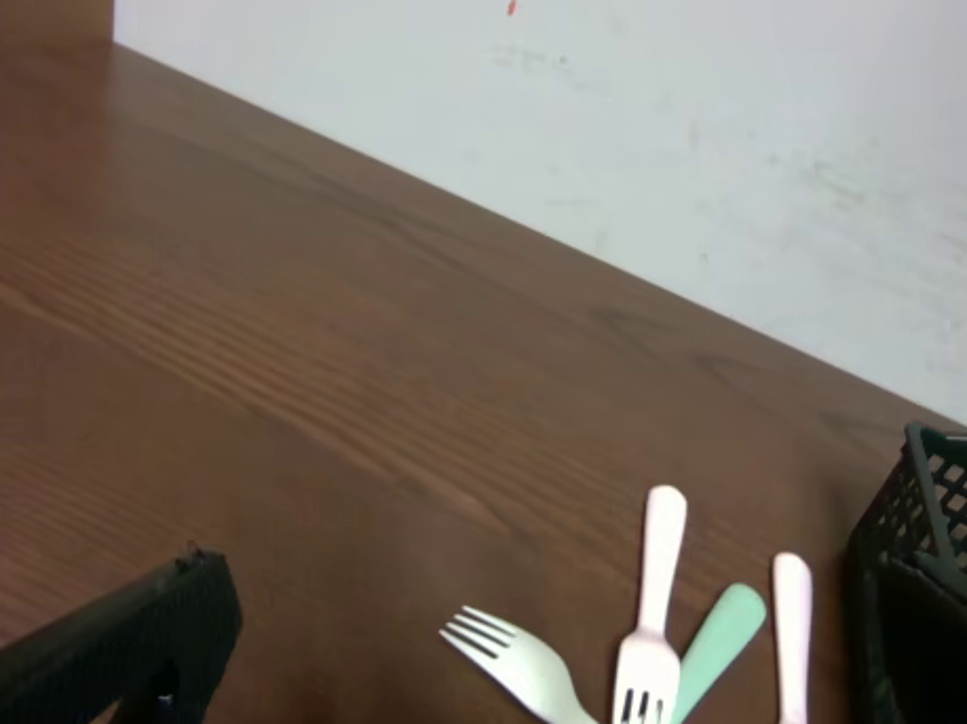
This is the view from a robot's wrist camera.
**Question:** how much sideways and how much vertical for the gripper to target the white fork @ (651, 663)
I need it in centimeters.
**Answer:** right: 4 cm, down: 18 cm

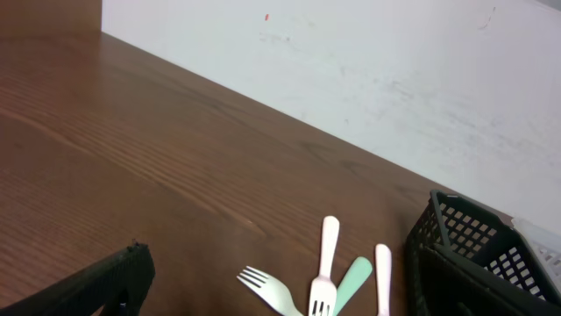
**Question:** how much sideways and how much vertical for the gripper to target the white fork @ (324, 290)
I need it in centimeters.
**Answer:** right: 4 cm, down: 18 cm

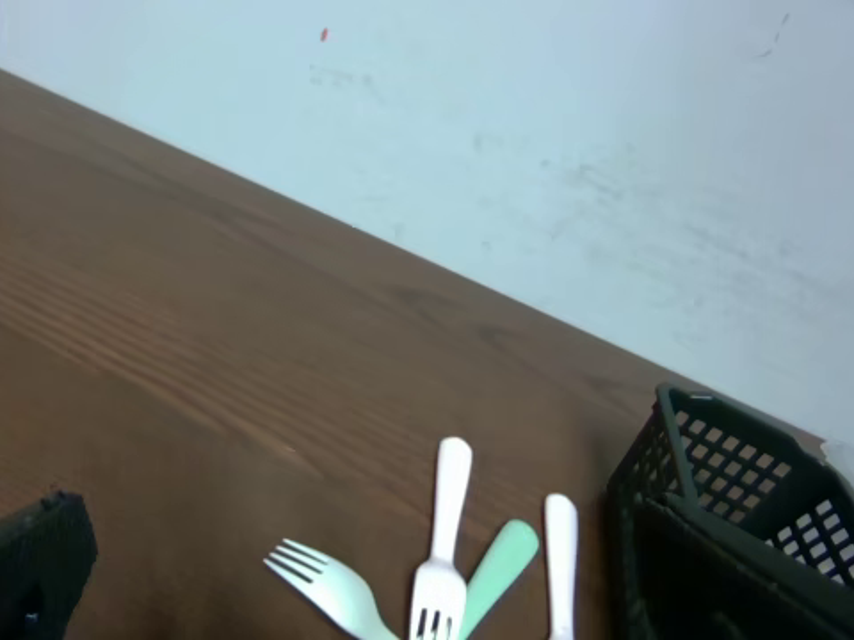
**Question:** how much sideways and how much vertical for the gripper to target the white fork @ (442, 587)
I need it in centimeters.
**Answer:** right: 4 cm, down: 18 cm

